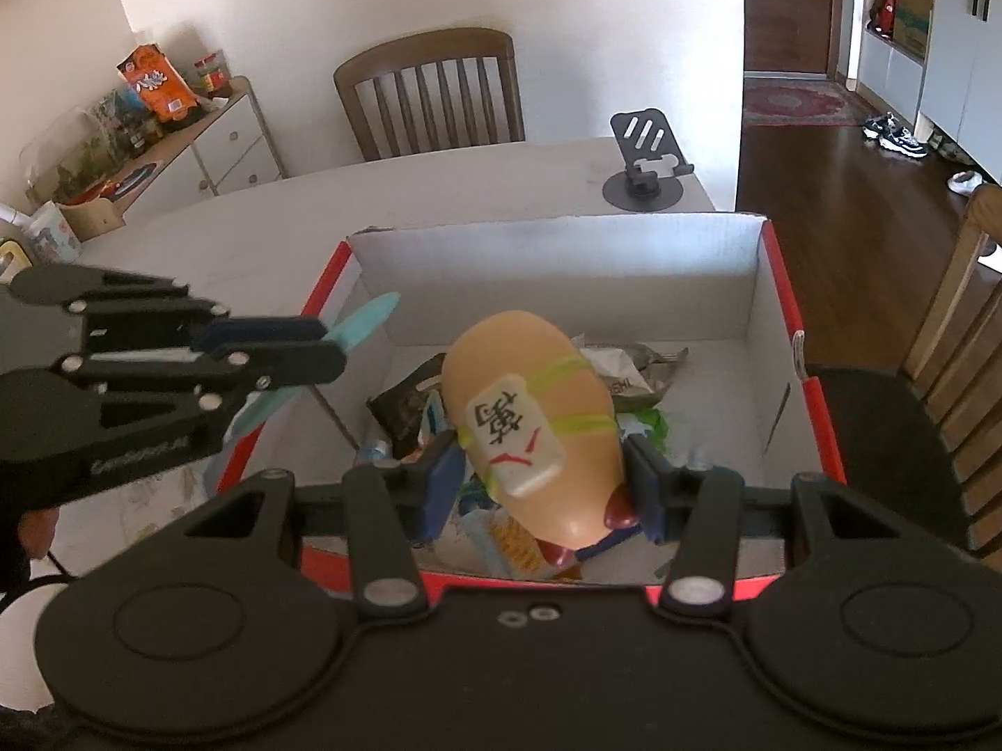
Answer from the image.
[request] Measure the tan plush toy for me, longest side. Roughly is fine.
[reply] That's around 3 inches.
